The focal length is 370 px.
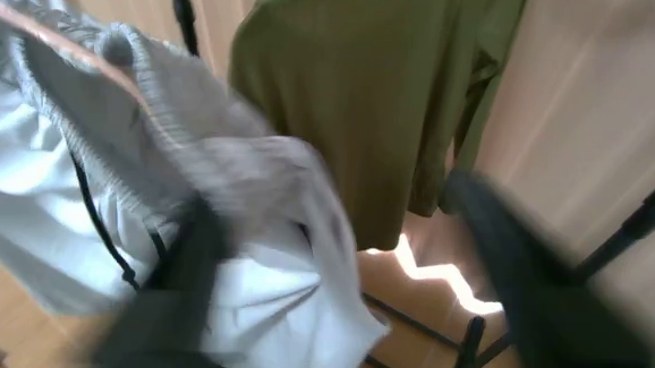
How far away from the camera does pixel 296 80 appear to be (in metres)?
0.465

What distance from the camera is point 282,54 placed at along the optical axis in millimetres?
436

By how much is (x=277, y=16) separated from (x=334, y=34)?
72 mm

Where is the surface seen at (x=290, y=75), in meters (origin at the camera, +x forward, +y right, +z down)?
(0.458, -0.046, -0.134)

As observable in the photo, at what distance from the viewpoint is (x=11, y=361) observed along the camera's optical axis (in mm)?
1023

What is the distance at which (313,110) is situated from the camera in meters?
0.505

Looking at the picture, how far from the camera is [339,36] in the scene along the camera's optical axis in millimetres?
437

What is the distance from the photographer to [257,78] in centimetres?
44.5

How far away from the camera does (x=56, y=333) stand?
106.8cm

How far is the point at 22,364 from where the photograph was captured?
3.343 feet

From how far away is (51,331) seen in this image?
107.3 cm

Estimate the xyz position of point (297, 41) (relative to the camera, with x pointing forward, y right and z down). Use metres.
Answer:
(0.428, -0.035, -0.164)

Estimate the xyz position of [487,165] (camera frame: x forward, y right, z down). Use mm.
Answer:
(731, 313, -35)
